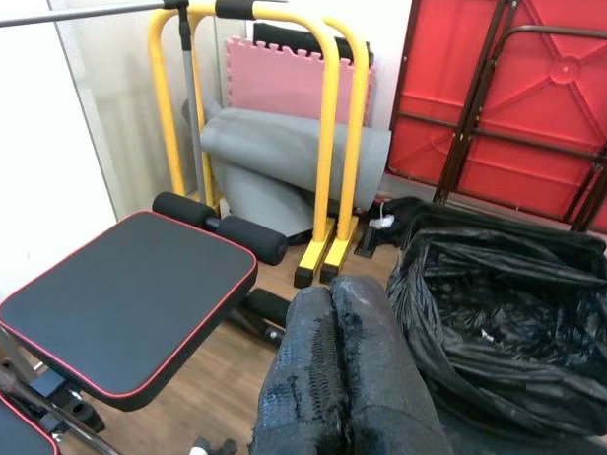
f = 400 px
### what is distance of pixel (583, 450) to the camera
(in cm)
85.1 cm

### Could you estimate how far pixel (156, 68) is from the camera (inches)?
44.5 in

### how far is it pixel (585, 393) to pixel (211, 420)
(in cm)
77.2 cm

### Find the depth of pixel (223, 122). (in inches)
49.0 in

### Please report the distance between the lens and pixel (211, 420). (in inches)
35.5 in

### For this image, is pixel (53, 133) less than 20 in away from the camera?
no

